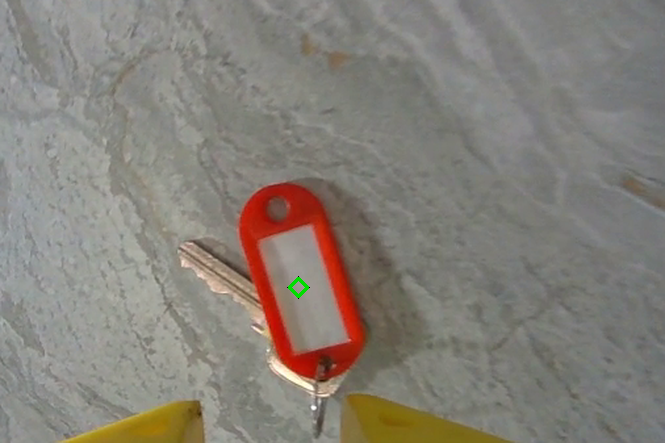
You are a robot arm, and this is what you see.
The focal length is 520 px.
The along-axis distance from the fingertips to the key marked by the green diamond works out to 4 centimetres.
